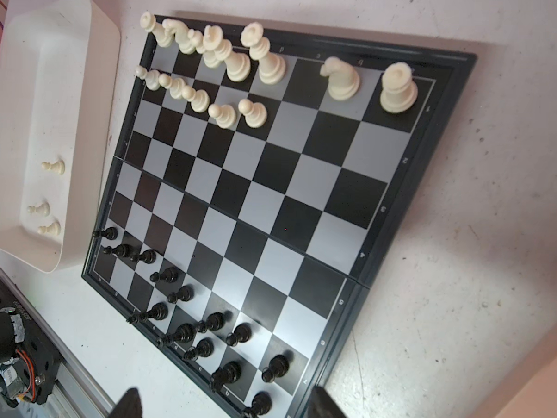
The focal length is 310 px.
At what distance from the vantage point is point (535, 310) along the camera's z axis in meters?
0.18

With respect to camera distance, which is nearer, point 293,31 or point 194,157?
point 293,31

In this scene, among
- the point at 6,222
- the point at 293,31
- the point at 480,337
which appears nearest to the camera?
the point at 480,337

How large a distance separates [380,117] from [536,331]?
0.426 feet

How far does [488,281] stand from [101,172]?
33.8cm

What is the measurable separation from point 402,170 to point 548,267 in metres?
0.08

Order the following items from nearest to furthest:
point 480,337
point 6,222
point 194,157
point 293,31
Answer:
point 480,337
point 293,31
point 194,157
point 6,222

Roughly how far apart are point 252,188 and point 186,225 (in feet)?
0.21

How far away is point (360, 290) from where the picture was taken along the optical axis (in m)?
0.19

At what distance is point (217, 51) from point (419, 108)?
125mm

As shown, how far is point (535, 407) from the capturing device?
6.88 inches

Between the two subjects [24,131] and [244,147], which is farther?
[24,131]

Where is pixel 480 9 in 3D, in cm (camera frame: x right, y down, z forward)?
(10.8, -10.3, 20.2)

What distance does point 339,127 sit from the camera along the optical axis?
0.20m

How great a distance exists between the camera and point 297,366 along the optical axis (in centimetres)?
20.2

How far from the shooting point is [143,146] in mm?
269

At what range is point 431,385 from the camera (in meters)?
0.19

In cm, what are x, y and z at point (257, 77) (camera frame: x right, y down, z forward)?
(-1.7, -8.8, 22.9)

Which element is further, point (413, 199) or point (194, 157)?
point (194, 157)

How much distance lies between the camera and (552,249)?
0.18m

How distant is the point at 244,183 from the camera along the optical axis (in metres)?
0.23

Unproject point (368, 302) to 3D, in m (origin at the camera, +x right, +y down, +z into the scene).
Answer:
(0.055, 0.057, 0.210)

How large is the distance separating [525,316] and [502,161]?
0.08m
